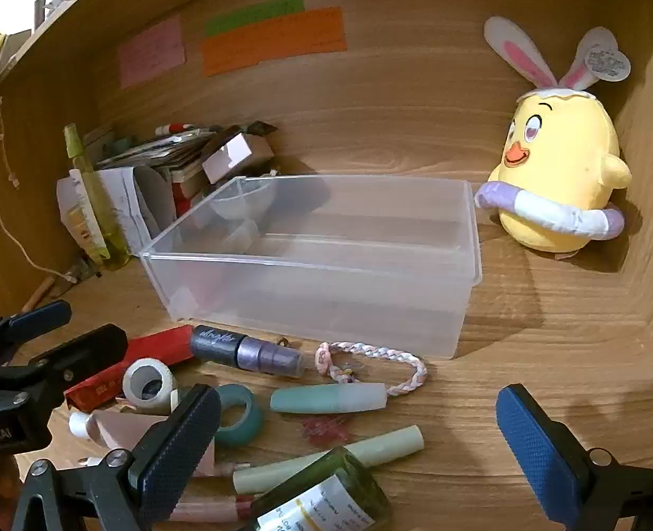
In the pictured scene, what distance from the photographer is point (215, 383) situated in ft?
0.725

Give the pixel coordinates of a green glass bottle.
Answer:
(311,516)

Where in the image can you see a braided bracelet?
(375, 363)

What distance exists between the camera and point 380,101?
375 mm

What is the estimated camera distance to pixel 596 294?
232mm

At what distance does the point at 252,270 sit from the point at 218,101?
13.44 inches

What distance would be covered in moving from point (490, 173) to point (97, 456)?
0.517m

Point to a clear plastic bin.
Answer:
[322, 263]

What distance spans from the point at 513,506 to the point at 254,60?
1.724ft

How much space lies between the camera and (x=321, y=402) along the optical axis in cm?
18.2

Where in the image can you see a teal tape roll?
(237, 416)

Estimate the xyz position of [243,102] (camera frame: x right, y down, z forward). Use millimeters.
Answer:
(-122, -234, 416)

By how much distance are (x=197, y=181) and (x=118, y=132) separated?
262 mm

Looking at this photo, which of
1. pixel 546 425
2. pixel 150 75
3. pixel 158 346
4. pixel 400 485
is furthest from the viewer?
pixel 150 75

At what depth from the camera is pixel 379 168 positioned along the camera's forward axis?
427 millimetres

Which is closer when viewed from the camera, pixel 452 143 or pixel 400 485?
pixel 400 485

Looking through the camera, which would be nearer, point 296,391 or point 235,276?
point 296,391

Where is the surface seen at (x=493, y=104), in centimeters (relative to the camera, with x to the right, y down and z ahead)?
(20.0, -20.6, 33.2)

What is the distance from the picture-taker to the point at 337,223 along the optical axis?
1.171 ft

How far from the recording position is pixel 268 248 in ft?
1.222

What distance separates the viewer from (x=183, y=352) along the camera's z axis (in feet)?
0.782

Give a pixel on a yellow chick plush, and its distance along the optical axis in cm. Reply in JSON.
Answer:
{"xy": [559, 173], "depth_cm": 22.3}
